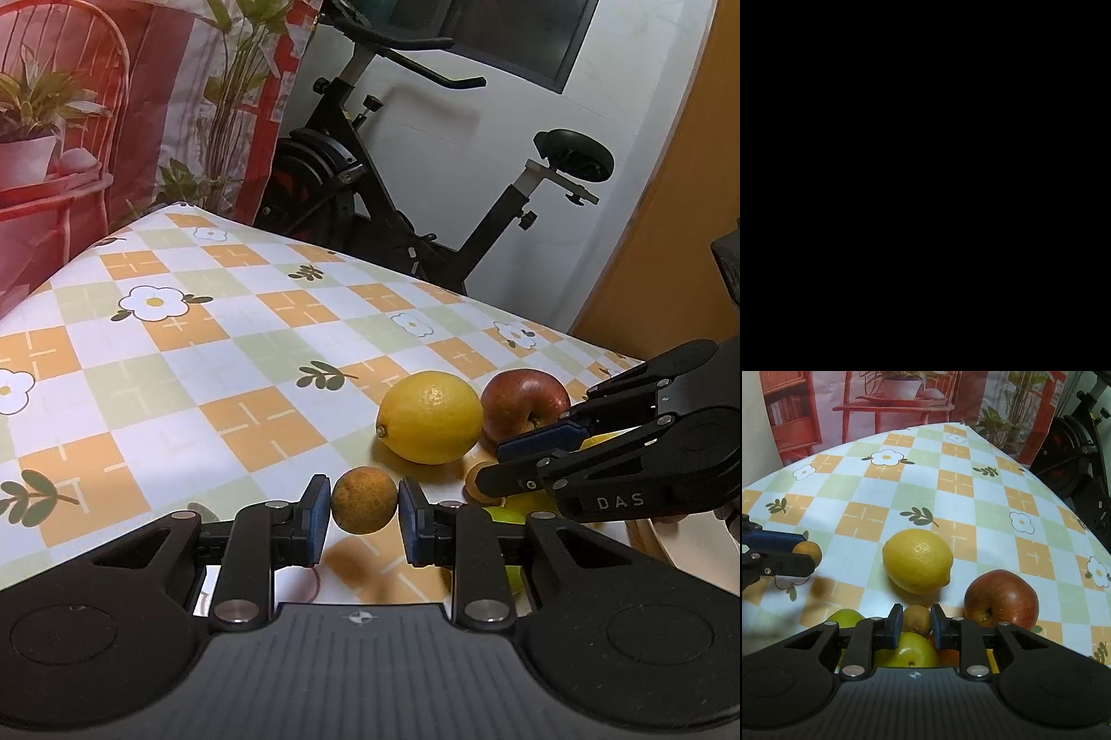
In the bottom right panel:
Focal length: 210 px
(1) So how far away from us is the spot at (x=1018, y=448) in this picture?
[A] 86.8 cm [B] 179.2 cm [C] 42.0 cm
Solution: [A]
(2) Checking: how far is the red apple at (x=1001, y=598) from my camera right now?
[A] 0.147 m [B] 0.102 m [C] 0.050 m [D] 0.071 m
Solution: [A]
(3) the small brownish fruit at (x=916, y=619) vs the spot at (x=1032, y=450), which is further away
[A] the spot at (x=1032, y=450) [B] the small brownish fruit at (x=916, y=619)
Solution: [A]
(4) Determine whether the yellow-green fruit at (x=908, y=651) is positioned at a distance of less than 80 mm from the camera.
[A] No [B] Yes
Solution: [A]
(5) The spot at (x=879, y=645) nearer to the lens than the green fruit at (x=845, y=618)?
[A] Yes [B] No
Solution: [A]
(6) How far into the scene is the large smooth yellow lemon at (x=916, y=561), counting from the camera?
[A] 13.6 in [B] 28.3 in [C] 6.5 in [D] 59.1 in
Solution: [C]
